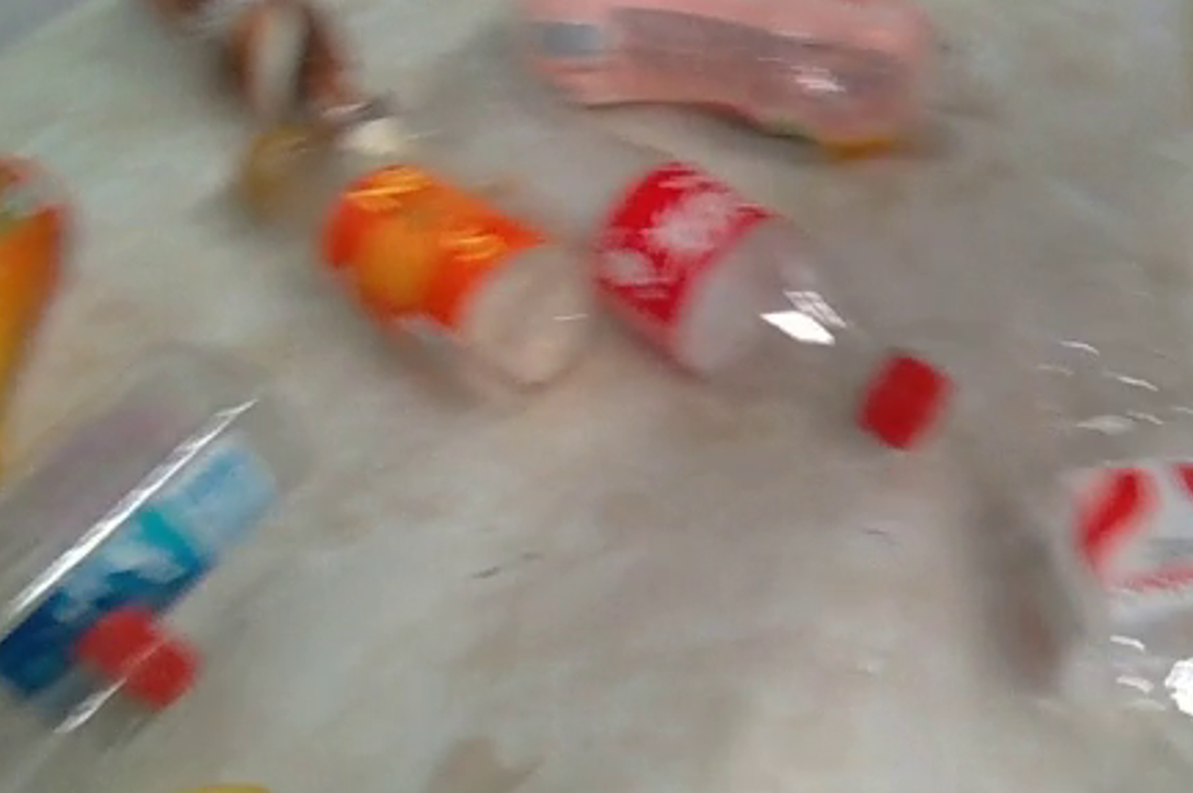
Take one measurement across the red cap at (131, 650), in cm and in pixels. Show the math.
Physical size ≈ 3.0 cm
Edges: (97, 623), (182, 692)
Size in the image = √((182 - 97)² + (692 - 623)²) = 109 px
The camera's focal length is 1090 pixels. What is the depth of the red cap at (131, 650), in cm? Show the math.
Depth = focal length × physical size / size in the image = 1090 × 3.0 / 109 = 30.0 cm
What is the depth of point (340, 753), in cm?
32.2
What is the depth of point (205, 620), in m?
0.346
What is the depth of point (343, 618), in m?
0.348
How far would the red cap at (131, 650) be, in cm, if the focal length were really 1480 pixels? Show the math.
Depth = focal length × physical size / size in the image = 1480 × 3.0 / 109 = 40.7 cm
